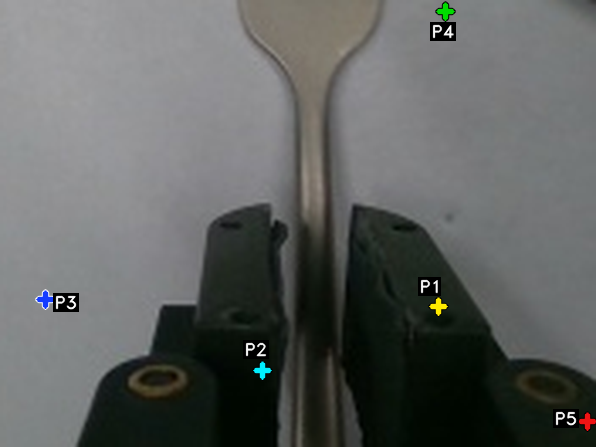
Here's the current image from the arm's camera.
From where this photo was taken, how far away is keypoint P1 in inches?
2.9
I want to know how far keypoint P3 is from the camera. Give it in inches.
4.5
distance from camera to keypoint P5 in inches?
2.5
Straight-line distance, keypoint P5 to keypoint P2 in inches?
1.1
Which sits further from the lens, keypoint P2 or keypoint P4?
keypoint P4
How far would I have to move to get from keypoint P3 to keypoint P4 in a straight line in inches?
3.1
